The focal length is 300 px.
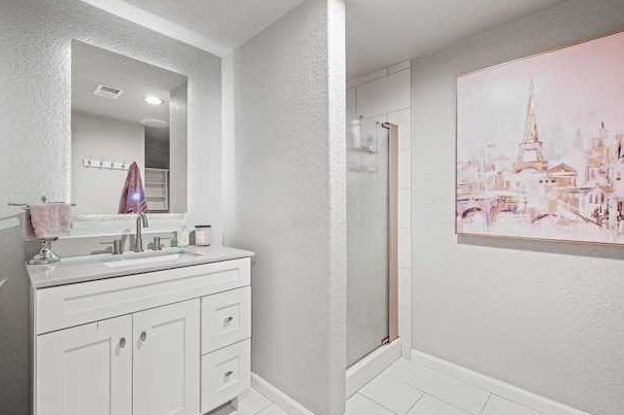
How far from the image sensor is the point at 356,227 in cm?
201

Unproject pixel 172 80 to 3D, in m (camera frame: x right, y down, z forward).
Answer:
(-0.91, -0.83, 1.98)

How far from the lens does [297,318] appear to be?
1.70 m

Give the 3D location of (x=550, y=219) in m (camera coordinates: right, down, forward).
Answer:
(1.33, 0.07, 1.71)

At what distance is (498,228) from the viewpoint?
1896mm

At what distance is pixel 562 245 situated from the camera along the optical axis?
170cm

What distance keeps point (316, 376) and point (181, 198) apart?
137 cm

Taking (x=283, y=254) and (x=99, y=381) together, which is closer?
(x=99, y=381)

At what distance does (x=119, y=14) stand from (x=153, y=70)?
32cm

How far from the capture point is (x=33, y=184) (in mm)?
1483

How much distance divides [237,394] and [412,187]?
5.90 feet

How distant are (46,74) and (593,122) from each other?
279cm

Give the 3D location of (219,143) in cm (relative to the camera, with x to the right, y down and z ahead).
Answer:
(-67, -46, 219)

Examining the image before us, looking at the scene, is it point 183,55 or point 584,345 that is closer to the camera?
point 584,345

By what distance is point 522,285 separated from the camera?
71.8 inches

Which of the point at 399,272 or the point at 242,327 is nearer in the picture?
the point at 242,327

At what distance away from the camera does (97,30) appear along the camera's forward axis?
1.67m

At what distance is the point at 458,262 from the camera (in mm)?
2087

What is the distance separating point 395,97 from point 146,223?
2.00 meters

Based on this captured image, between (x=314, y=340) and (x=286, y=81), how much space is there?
56.9 inches

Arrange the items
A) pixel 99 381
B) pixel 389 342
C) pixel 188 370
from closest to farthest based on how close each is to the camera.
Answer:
pixel 99 381 < pixel 188 370 < pixel 389 342

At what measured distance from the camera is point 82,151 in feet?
5.38

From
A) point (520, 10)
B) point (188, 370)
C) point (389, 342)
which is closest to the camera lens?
point (188, 370)
